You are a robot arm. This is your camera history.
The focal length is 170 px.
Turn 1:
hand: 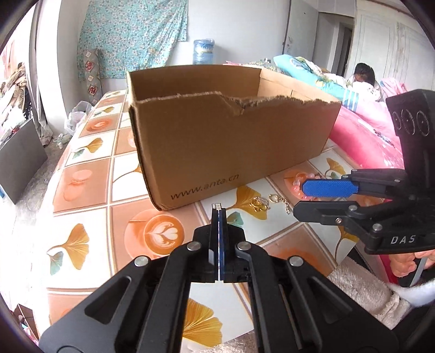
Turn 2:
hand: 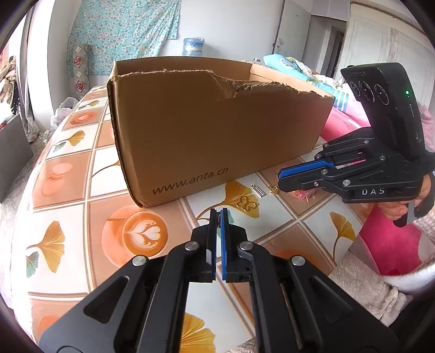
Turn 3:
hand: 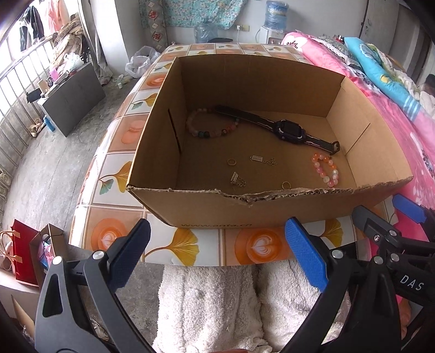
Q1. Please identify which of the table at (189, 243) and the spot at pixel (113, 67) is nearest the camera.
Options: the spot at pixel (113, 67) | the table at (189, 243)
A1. the table at (189, 243)

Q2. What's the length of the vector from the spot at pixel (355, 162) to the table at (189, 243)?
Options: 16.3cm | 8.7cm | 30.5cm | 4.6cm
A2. 30.5cm

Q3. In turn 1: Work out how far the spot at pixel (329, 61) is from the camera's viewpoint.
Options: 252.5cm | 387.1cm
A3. 252.5cm

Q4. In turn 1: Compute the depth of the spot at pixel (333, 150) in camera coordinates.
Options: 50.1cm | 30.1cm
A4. 30.1cm

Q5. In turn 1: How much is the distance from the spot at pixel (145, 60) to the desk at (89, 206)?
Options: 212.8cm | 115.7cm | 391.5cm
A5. 212.8cm

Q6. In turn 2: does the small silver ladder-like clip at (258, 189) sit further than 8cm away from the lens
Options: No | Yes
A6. Yes

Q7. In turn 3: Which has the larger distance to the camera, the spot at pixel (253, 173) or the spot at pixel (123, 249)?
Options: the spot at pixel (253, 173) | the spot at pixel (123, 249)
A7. the spot at pixel (253, 173)

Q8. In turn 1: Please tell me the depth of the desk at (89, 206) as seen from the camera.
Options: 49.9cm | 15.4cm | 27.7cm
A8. 15.4cm

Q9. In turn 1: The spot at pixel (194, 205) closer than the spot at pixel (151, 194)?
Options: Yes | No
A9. No

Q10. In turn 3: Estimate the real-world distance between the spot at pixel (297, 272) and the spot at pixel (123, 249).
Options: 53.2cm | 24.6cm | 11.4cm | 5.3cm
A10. 24.6cm

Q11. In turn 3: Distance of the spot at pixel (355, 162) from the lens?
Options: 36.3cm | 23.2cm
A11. 23.2cm

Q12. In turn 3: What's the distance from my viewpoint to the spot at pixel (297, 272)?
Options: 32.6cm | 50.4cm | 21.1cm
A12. 21.1cm

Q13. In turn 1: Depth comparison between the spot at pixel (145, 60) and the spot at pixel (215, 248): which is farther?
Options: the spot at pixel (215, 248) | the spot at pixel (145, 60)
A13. the spot at pixel (145, 60)

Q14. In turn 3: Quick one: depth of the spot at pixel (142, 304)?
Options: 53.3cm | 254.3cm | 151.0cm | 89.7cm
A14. 53.3cm

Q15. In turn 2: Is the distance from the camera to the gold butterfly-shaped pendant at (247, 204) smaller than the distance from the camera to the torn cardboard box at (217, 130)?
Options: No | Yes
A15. No

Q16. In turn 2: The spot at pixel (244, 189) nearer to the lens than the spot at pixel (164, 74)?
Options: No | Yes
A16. No

